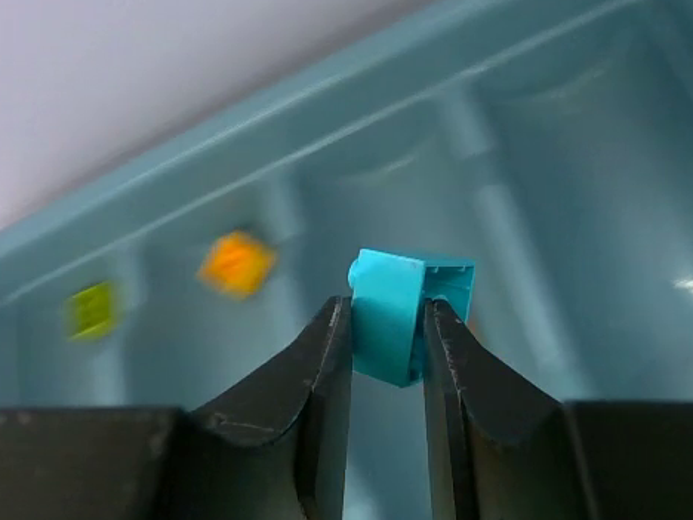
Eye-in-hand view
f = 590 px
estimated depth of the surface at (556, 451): 0.03 m.
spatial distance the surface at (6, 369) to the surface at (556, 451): 0.46 m.
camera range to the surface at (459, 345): 0.11 m.
